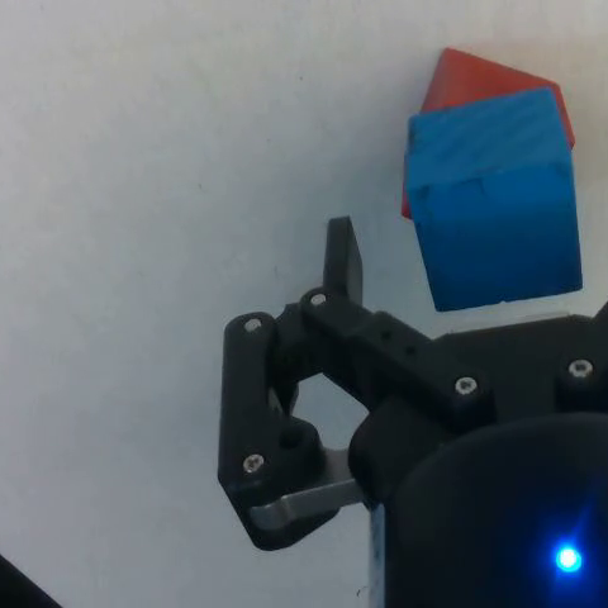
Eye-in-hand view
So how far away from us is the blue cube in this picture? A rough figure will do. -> 22 cm
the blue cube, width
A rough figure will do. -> 5 cm
